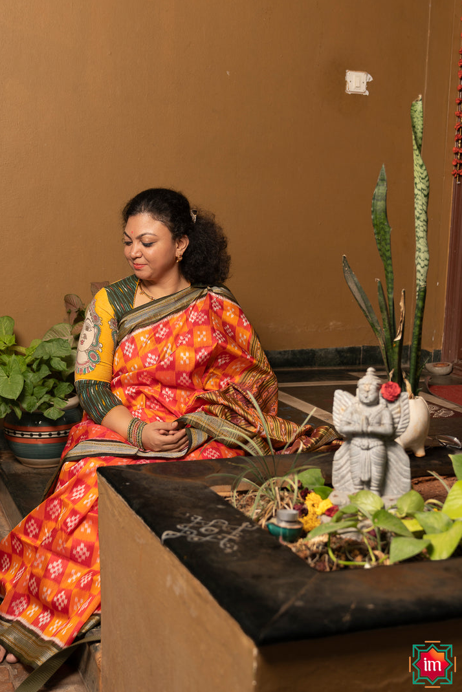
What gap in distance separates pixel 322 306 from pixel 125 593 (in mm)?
3748

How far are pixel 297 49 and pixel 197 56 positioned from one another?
685mm

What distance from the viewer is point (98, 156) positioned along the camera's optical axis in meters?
4.17

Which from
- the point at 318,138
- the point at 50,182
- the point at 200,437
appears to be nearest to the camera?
the point at 200,437

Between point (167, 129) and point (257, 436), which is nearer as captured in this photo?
point (257, 436)

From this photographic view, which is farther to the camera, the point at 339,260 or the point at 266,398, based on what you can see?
the point at 339,260

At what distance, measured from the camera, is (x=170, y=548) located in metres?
1.20

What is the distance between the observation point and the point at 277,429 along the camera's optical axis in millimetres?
2506

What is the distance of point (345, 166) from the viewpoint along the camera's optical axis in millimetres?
4954

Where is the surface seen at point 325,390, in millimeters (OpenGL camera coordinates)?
(549, -258, -4398)

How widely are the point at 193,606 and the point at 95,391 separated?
1397 mm

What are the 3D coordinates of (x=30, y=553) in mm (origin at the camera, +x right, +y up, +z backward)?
(-610, -633, -2296)

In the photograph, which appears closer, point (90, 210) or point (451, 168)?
point (90, 210)

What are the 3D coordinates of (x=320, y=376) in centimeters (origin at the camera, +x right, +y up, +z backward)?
(57, -20, -480)

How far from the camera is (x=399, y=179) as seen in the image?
5161 mm

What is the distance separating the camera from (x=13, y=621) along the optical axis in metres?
2.18

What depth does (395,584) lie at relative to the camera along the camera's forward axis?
1.05 meters

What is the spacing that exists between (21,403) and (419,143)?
2190 mm

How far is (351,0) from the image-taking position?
188 inches

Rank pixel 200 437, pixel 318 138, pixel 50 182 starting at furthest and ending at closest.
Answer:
pixel 318 138 → pixel 50 182 → pixel 200 437

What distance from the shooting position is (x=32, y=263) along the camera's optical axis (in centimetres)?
406

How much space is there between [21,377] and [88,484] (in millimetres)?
1171

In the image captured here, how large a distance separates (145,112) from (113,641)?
10.9ft
